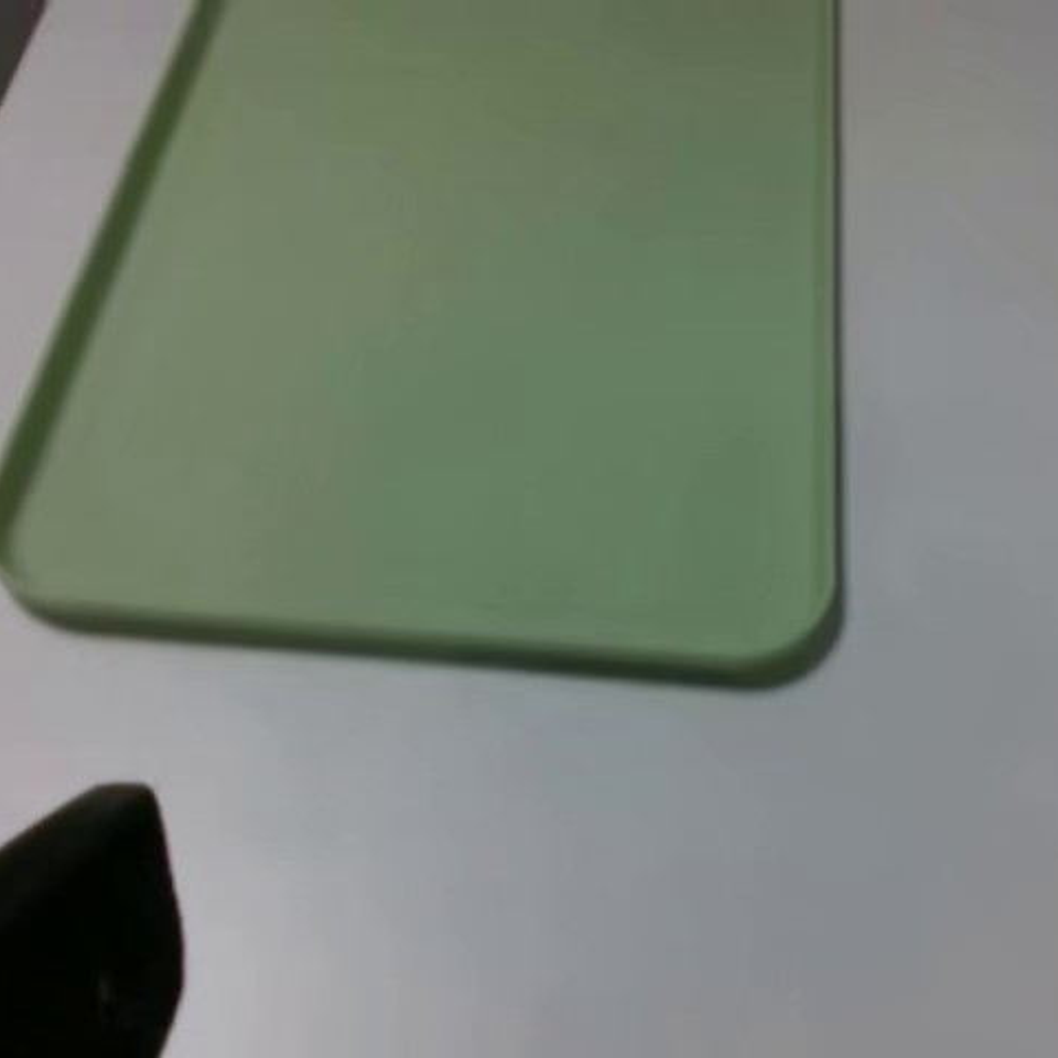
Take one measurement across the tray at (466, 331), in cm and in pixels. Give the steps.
Real size ~ 26.2 cm
Edges: (54, 342), (836, 342)
Size in the image = 836 - 54 = 782 px
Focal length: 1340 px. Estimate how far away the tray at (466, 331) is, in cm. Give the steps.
Distance = focal length * real size / size in the image = 1340 * 26.2 / 782 = 44.9 cm
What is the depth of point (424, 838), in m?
0.36
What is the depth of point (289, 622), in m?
0.39
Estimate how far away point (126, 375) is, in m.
0.44
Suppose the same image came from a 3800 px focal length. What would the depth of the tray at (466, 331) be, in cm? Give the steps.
Distance = focal length * real size / size in the image = 3800 * 26.2 / 782 = 127.3 cm
